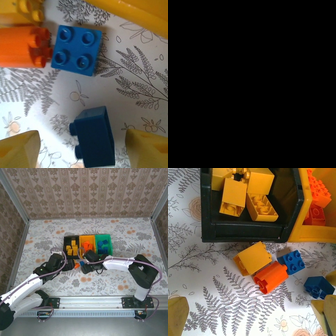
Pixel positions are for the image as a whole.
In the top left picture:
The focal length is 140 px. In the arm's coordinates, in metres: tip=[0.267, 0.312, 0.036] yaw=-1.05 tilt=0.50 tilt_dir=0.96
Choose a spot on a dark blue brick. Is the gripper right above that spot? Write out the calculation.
Dark blue brick: at (94, 141)
Where the gripper would land: (83, 135)
Offset right in the picture ≈ 0.009 m
Offset up in the picture ≈ 0.000 m
Picture right, in the arm's axes = (cos(yaw), sin(yaw)) = (cos(-1.05), sin(-1.05)) = (0.498, -0.867)
Picture up, in the arm's axes = (-sin(yaw), cos(yaw)) = (0.867, 0.498)
Move = offset right * picture right + offset up * picture up = 0.009 * (0.498, -0.867) + 0.000 * (0.867, 0.498) = (0.004, -0.008) m
New position = tip + move = (0.267, 0.312) + (0.004, -0.008) = (0.271, 0.304) m
Length of the move = sqrt(0.004^2 + (-0.008)^2) = 0.009 m
Lined up (within 0.02 m)? 0.009 < 0.02, so yes
